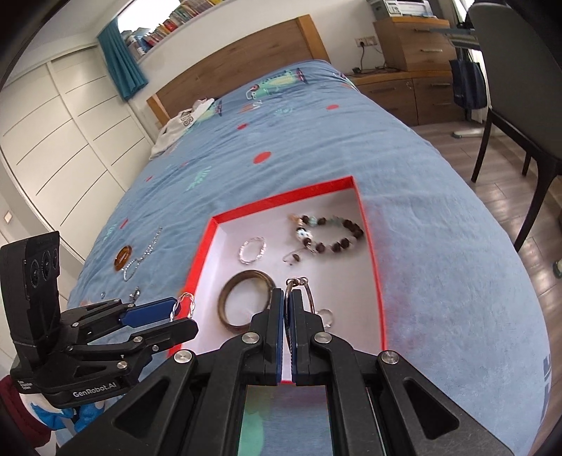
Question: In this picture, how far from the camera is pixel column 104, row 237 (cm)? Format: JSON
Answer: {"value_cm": 68.2}

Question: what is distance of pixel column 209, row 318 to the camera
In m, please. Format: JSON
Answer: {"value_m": 0.237}

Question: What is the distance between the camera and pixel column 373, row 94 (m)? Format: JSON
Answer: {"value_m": 1.114}

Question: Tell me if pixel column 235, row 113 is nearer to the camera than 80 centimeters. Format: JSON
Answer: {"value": false}

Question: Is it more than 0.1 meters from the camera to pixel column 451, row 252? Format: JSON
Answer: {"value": true}

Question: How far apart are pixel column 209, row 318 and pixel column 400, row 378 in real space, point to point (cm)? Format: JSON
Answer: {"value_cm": 23.0}

